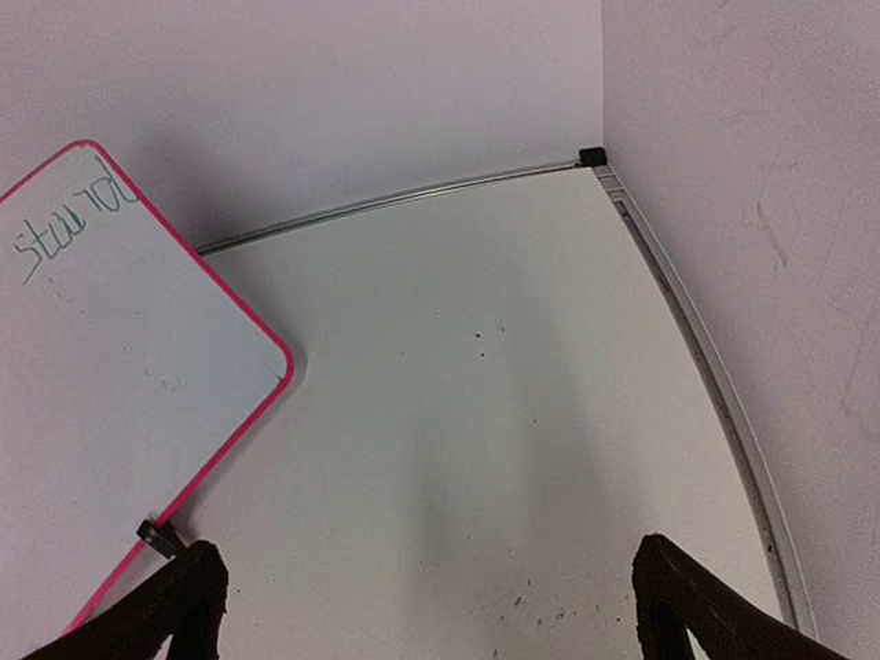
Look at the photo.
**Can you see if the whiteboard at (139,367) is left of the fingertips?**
yes

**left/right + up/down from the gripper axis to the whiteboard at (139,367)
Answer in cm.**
left by 22 and down by 7

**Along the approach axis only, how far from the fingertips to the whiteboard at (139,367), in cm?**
20

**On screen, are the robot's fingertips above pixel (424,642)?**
yes

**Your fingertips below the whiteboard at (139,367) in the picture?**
yes

